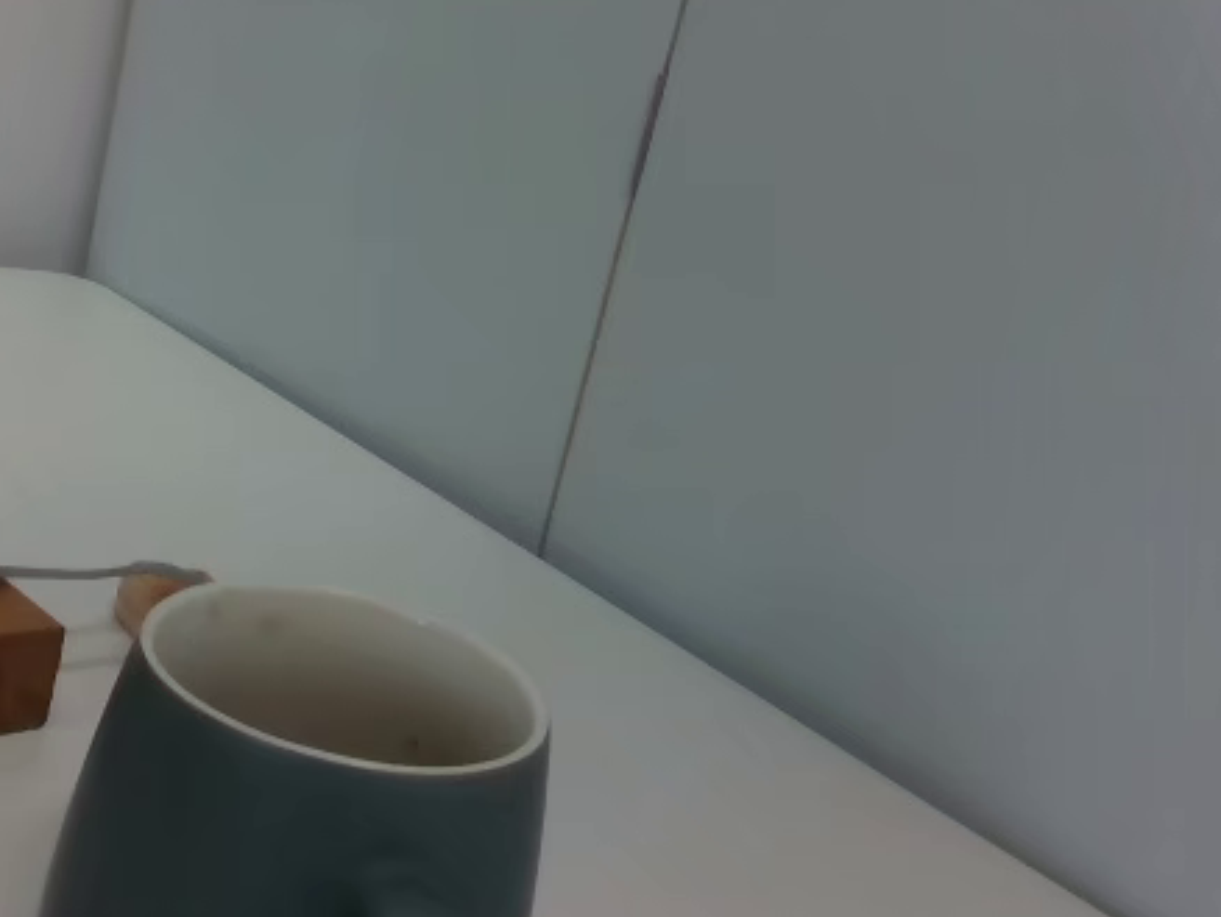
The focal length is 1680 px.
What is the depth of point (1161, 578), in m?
0.503
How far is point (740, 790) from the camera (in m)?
0.522
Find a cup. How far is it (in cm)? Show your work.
Position in the image: (316, 779)
Edges: (79, 783), (541, 803)
Apparent span = sqrt((541 - 79)^2 + (803 - 783)^2) = 462 px
Physical span ≈ 8.5 cm
Distance = focal length * physical span / apparent span = 1680 * 8.5 / 462 = 30.9 cm
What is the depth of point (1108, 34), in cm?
52.1
